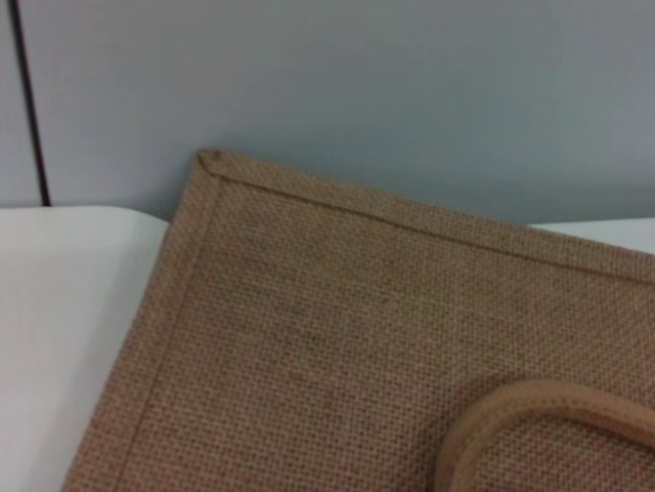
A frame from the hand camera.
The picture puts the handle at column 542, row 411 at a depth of 21.9 centimeters.
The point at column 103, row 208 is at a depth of 26.7 centimeters.
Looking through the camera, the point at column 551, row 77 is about 24.4 centimeters away.
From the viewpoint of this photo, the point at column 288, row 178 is 25.7 centimeters away.
